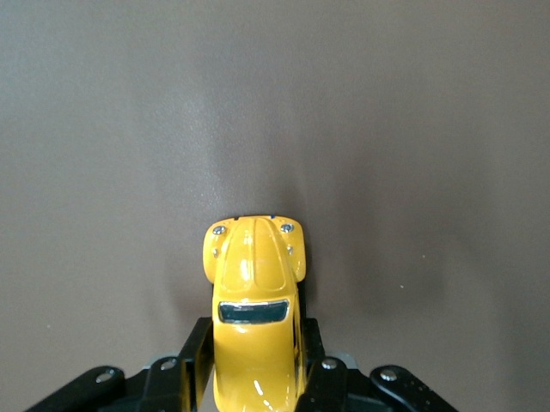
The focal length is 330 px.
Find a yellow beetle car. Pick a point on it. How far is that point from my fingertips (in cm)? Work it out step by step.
Where the fingertips would meet: at (256, 335), depth ≈ 16.4 cm
Yellow beetle car: at (253, 253), depth ≈ 14.0 cm
Ahead = object depth - fingertip depth = 14.0 - 16.4 = -2.4 cm
Right of the fingertips ≈ 0.0 cm
Down from the fingertips ≈ -4.4 cm
Straight-line distance = √(ahead² + right² + down²) = √((-2.4)² + 0.0² + (-4.4)²) = 5.0 cm
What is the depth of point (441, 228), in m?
0.165
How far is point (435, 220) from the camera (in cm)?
16.5
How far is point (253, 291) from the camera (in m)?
0.135
